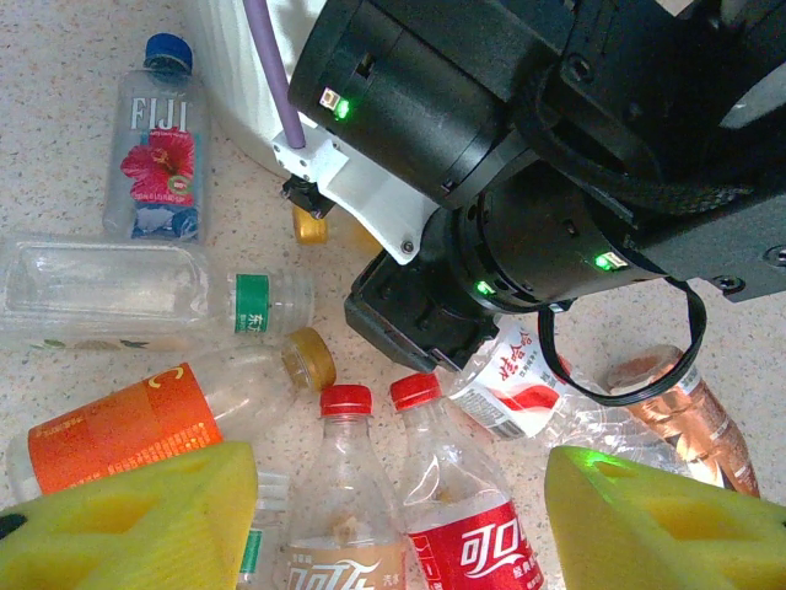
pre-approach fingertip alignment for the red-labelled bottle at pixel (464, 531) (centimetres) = right 3.5 and down 15.1
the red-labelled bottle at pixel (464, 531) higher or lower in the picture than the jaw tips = lower
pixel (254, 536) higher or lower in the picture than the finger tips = lower
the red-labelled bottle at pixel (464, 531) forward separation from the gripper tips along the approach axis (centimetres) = 9.9
